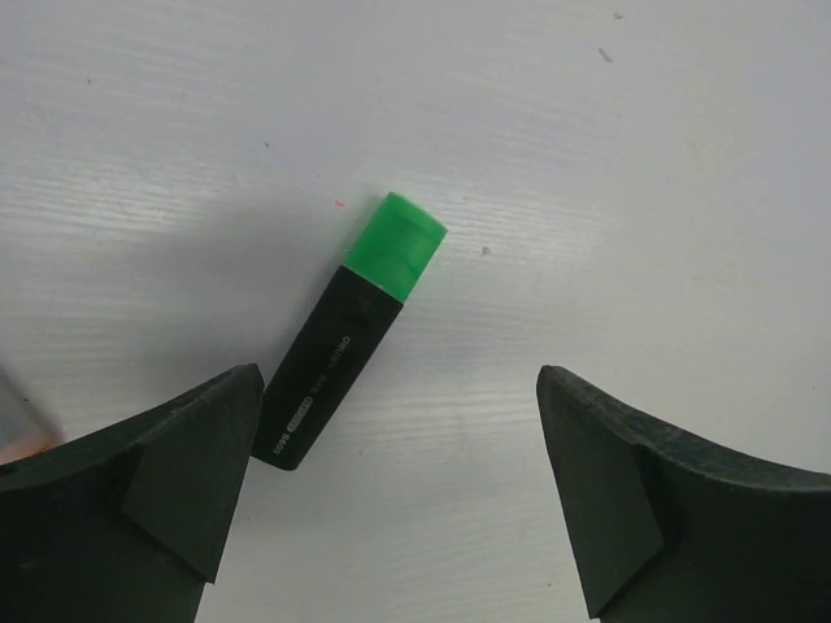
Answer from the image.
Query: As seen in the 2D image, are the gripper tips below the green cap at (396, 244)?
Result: yes
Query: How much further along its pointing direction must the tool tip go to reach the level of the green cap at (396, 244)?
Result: 5.1 cm
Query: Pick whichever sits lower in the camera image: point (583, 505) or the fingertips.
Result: point (583, 505)
